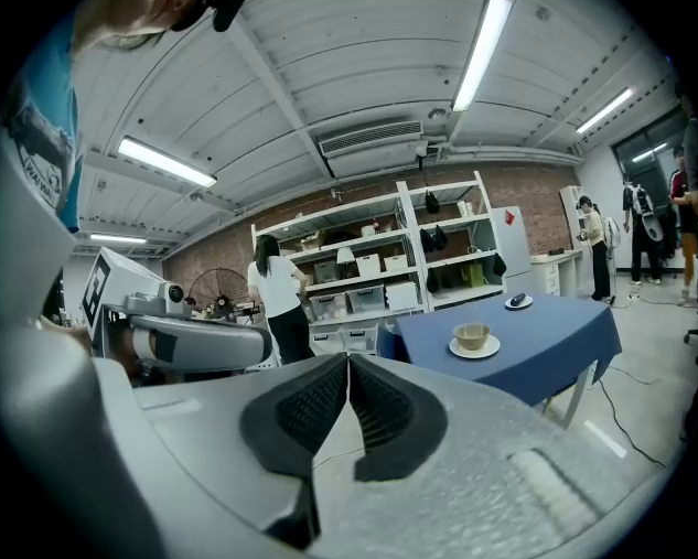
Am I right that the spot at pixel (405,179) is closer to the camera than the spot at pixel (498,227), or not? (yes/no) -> No
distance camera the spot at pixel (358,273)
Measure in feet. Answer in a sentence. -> Along the camera's viewing axis, the spot at pixel (358,273) is 7.2 ft out.
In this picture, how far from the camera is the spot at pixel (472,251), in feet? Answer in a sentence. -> The distance between the lens and the spot at pixel (472,251) is 6.8 ft.
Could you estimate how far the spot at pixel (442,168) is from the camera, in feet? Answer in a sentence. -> From the viewpoint of this photo, the spot at pixel (442,168) is 6.9 ft away.
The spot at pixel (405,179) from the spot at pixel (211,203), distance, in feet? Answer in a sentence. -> In the real scene, the spot at pixel (405,179) and the spot at pixel (211,203) are separated by 10.6 ft, point to point.
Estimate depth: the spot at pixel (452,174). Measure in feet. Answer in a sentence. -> In this image, the depth of the spot at pixel (452,174) is roughly 6.9 ft.
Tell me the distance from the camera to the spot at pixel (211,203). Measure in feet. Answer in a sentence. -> The range from the camera to the spot at pixel (211,203) is 7.2 ft.
